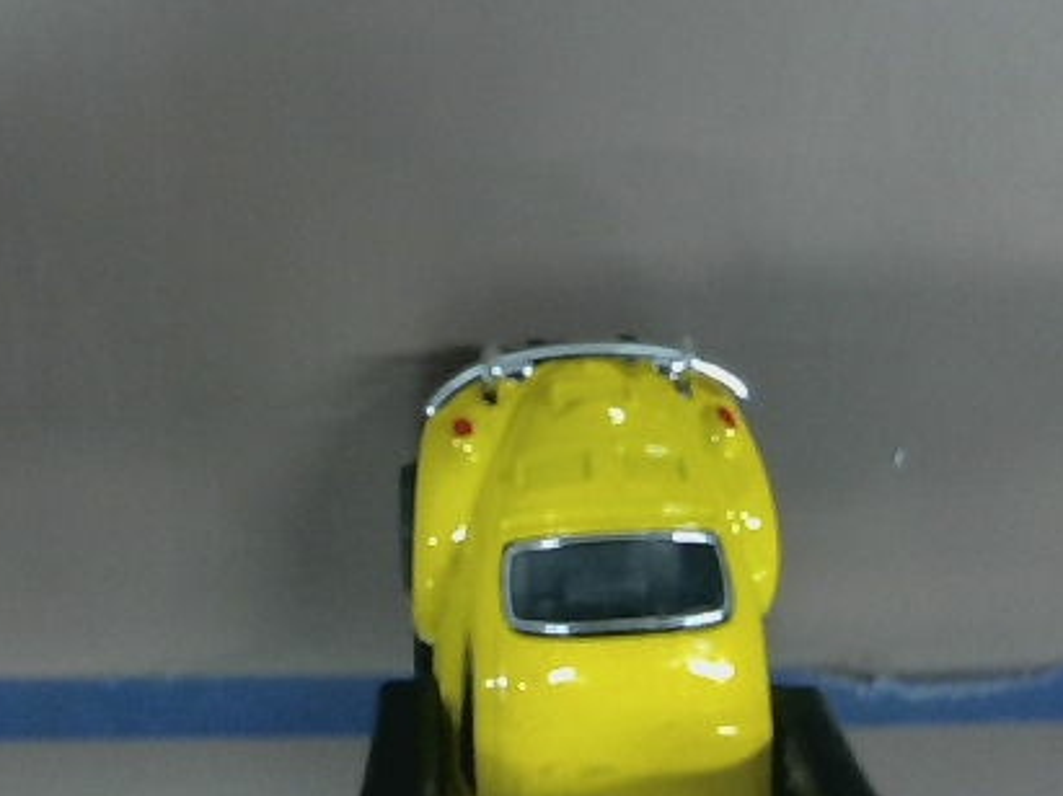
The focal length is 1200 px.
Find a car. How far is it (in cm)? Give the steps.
Position in the image: (590, 492)
Edges: (420, 642), (764, 642)
Size in the image = 764 - 420 = 344 px
Real size: about 4.2 cm
Depth = focal length * real size / size in the image = 1200 * 4.2 / 344 = 14.7 cm
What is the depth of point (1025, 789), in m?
0.196
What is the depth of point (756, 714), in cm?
13.3
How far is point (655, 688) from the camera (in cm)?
13.2
